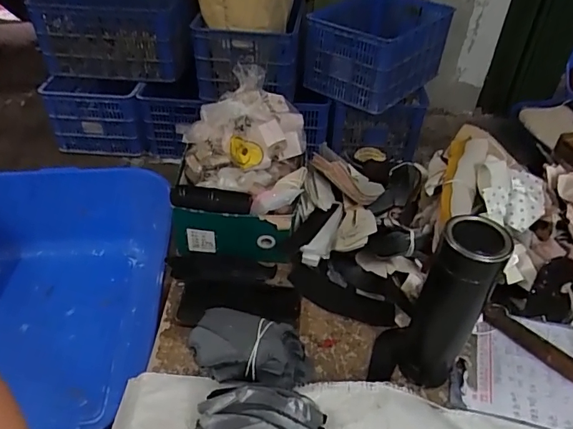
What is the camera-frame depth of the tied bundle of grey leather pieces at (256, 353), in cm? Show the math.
Edge pixels: (188, 342), (306, 353)
Real span parallel to the image plane ~ 14.0 cm
Span in the image = sqrt((306 - 188)**2 + (353 - 342)**2) = 119 px
Focal length ~ 450 px
Depth = focal length * real span / span in the image = 450 * 14.0 / 119 = 52.9 cm
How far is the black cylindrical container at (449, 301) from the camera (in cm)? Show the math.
Edge pixels: (489, 219), (409, 379)
Real span parallel to the image plane ~ 19.4 cm
Span in the image = sqrt((489 - 409)**2 + (379 - 219)**2) = 179 px
Depth = focal length * real span / span in the image = 450 * 19.4 / 179 = 48.8 cm
